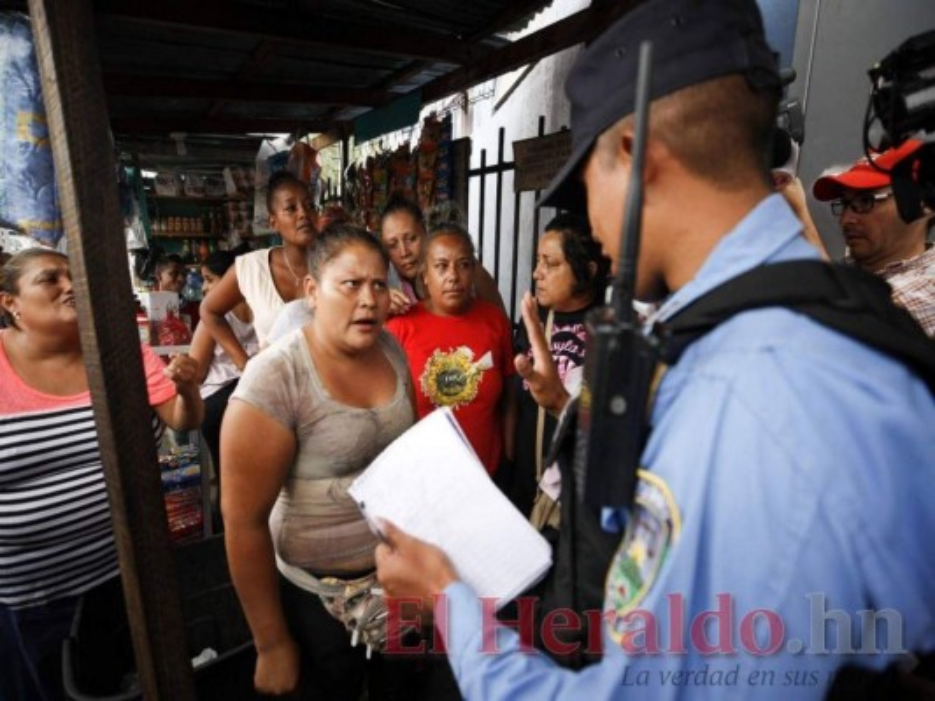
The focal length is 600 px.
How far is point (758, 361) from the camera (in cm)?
53.9
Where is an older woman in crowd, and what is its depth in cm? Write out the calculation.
Pixel: (565, 337)
Endpoints: (520, 509), (579, 218)
Apparent size = sqrt((579 - 520)^2 + (509 - 218)^2) = 297 px
Actual size: about 74.6 cm
Distance = focal length * actual size / apparent size = 600 * 74.6 / 297 = 150.7 cm
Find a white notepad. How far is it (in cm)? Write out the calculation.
Pixel: (453, 507)
Endpoints: (388, 447), (534, 582)
Apparent size = sqrt((534 - 388)^2 + (582 - 447)^2) = 199 px
Actual size: about 25.7 cm
Distance = focal length * actual size / apparent size = 600 * 25.7 / 199 = 77.5 cm
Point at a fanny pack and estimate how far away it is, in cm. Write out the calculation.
Pixel: (349, 605)
Endpoints: (276, 558), (400, 635)
Apparent size = sqrt((400 - 276)^2 + (635 - 558)^2) = 146 px
Actual size: about 24.8 cm
Distance = focal length * actual size / apparent size = 600 * 24.8 / 146 = 101.9 cm
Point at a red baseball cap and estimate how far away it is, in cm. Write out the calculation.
Pixel: (863, 172)
Endpoints: (814, 195), (921, 144)
Apparent size = sqrt((921 - 814)^2 + (195 - 144)^2) = 119 px
Actual size: about 25.9 cm
Distance = focal length * actual size / apparent size = 600 * 25.9 / 119 = 130.6 cm
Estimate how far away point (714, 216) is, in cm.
61.0
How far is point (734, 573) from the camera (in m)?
0.531
